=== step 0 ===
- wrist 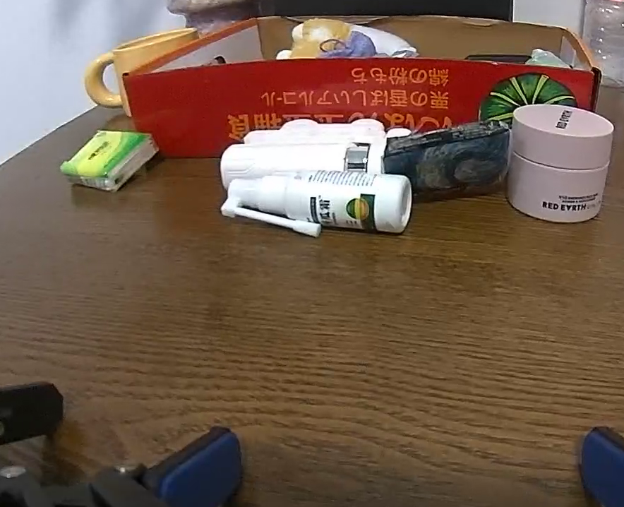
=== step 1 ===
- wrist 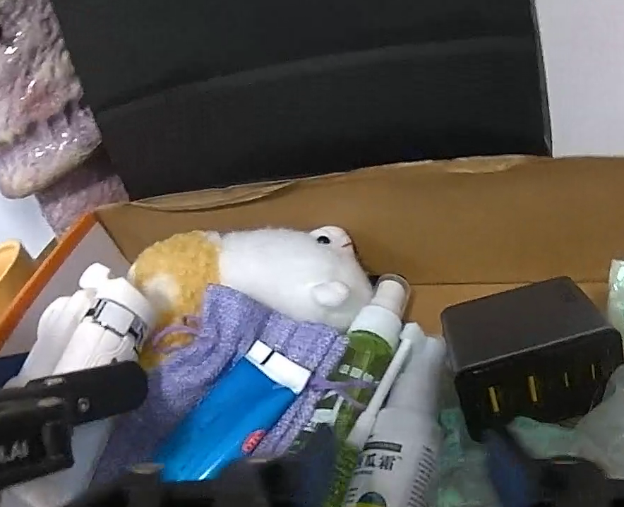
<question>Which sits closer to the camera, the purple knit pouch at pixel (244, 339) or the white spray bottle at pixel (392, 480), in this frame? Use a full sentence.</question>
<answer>Measured from the camera, the closer of the purple knit pouch at pixel (244, 339) and the white spray bottle at pixel (392, 480) is the white spray bottle.</answer>
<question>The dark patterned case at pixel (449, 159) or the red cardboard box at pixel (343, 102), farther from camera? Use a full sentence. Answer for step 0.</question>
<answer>Between the red cardboard box at pixel (343, 102) and the dark patterned case at pixel (449, 159), the one that lies farther from the camera is the red cardboard box.</answer>
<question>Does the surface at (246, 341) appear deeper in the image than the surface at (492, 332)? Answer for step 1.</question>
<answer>Yes</answer>
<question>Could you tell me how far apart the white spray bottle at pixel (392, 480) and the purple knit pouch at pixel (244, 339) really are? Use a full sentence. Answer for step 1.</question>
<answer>A string stretched from the white spray bottle at pixel (392, 480) to the purple knit pouch at pixel (244, 339) would measure 0.088 m.</answer>
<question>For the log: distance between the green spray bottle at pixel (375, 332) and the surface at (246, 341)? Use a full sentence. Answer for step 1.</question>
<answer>The distance of the green spray bottle at pixel (375, 332) from the surface at (246, 341) is about 0.054 m.</answer>
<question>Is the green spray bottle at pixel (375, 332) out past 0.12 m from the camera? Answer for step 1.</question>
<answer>Yes</answer>
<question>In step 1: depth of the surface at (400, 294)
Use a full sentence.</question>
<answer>The distance from the camera to the surface at (400, 294) comes out to 0.239 m.</answer>
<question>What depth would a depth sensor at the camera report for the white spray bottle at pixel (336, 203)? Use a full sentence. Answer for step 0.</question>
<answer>The white spray bottle at pixel (336, 203) is at a depth of 0.250 m.</answer>
